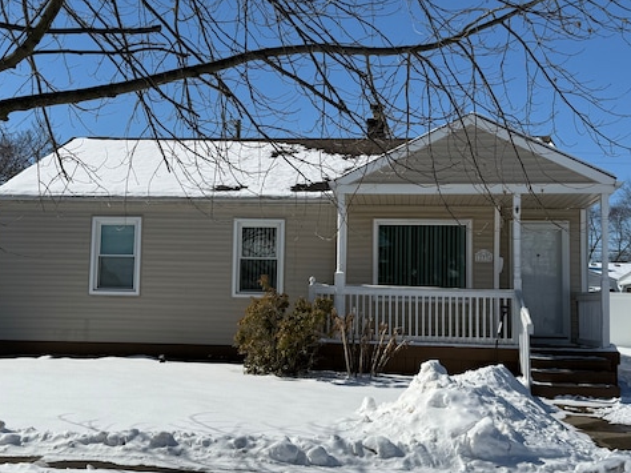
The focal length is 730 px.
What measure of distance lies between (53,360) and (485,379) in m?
7.75

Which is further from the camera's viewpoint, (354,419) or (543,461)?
(354,419)

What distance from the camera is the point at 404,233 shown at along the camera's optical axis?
13951mm

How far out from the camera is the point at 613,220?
50337mm

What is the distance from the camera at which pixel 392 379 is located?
11.5 m

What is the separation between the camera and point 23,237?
46.7ft

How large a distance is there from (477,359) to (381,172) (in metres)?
3.43

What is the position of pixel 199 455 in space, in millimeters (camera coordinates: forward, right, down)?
(5994, -963, 1805)

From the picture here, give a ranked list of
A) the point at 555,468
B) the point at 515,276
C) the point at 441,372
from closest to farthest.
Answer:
the point at 555,468
the point at 441,372
the point at 515,276

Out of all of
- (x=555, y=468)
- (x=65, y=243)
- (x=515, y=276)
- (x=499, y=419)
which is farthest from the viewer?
(x=65, y=243)

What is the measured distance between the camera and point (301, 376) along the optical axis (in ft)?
36.8

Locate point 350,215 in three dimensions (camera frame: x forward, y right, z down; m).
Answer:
(13.88, 0.67, -0.40)

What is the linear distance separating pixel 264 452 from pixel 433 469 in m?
1.36

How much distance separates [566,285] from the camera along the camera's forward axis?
45.5 ft

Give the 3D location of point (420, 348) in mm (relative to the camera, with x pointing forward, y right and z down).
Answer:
(12225, 1738, 1864)

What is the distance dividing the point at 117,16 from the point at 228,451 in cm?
352

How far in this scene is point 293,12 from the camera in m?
4.54

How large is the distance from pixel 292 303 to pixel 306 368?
2.38 m

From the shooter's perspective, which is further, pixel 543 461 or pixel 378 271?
pixel 378 271

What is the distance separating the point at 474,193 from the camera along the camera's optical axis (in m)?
12.0

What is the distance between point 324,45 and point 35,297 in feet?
37.6

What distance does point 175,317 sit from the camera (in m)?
14.1

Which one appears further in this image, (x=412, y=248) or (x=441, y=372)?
(x=412, y=248)
